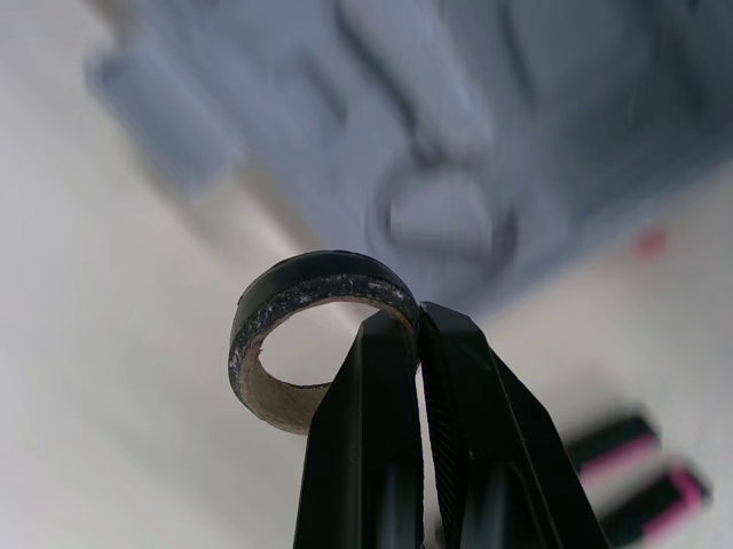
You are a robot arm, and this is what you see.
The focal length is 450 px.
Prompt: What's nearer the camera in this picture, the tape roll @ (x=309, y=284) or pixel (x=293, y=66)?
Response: The tape roll @ (x=309, y=284)

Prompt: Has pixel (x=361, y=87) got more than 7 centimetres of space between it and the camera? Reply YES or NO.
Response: YES

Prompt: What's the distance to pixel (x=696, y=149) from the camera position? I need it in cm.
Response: 12.0 centimetres

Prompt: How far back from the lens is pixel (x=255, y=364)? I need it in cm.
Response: 8.4 centimetres

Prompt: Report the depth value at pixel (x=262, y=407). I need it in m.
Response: 0.086 metres

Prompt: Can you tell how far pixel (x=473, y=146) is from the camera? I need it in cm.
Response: 12.2 centimetres

